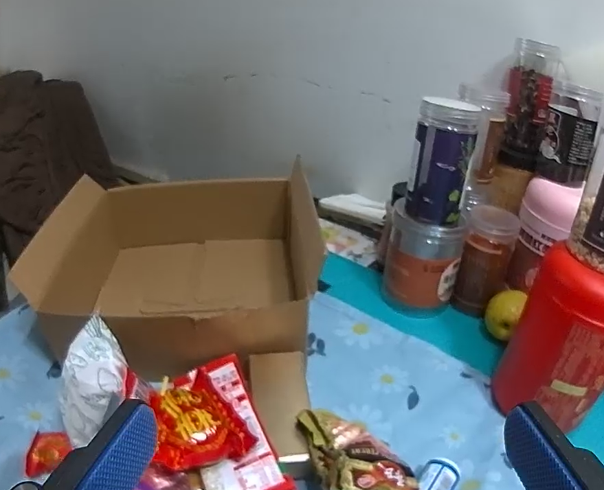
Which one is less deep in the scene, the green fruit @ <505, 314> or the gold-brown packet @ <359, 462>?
gold-brown packet

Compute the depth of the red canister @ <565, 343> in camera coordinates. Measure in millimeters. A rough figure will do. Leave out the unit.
258

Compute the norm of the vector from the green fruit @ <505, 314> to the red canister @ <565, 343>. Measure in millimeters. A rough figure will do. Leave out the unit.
134

